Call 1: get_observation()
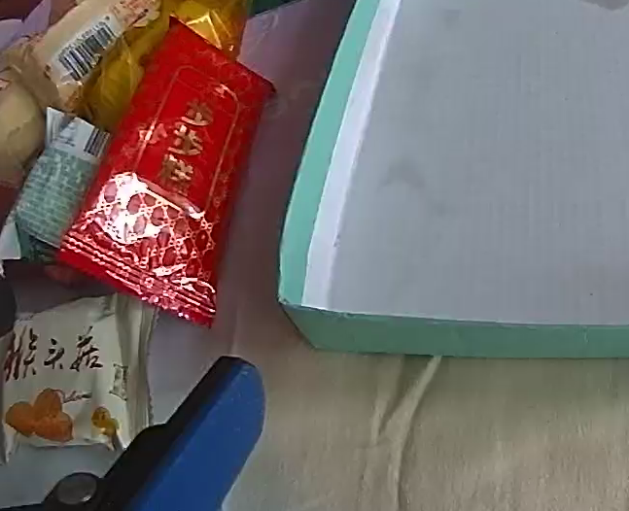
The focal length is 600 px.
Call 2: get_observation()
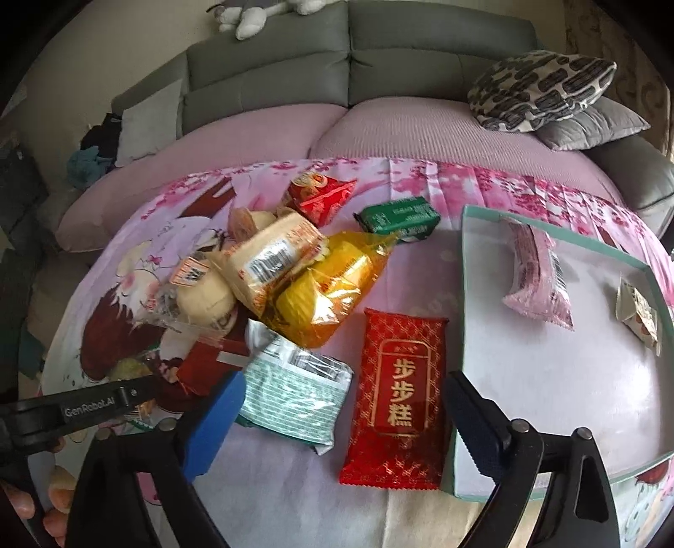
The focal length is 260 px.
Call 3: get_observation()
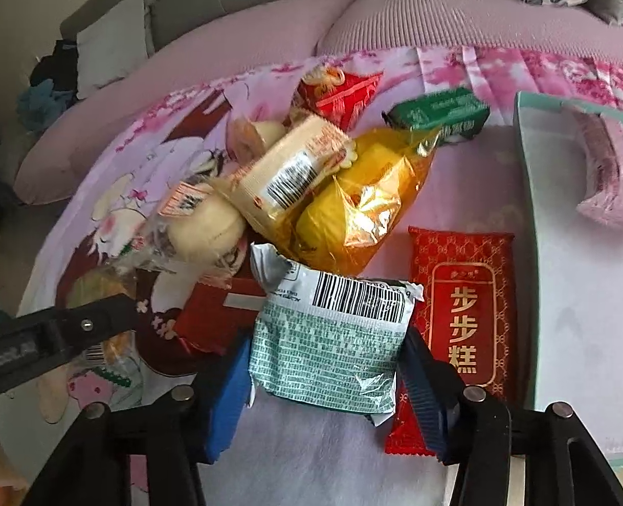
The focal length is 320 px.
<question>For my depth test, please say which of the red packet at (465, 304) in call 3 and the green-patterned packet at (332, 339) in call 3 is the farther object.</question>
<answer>the red packet</answer>
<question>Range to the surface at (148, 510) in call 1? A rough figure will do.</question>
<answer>approx. 3 inches</answer>
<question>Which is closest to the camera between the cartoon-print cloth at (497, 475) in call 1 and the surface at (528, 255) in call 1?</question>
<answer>the cartoon-print cloth at (497, 475) in call 1</answer>
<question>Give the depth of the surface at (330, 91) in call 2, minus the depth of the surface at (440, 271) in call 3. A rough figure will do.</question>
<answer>22 inches</answer>
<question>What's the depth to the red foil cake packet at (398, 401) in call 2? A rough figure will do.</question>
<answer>approx. 5 inches</answer>
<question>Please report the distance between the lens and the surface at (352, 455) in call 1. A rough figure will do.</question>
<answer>approx. 7 inches</answer>
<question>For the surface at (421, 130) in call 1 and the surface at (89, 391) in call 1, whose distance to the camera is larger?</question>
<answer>the surface at (421, 130) in call 1</answer>
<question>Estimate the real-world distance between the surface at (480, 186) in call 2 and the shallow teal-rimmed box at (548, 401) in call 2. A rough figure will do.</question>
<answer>approx. 10 inches</answer>
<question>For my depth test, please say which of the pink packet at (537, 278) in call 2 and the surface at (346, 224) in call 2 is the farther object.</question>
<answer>the surface at (346, 224) in call 2</answer>
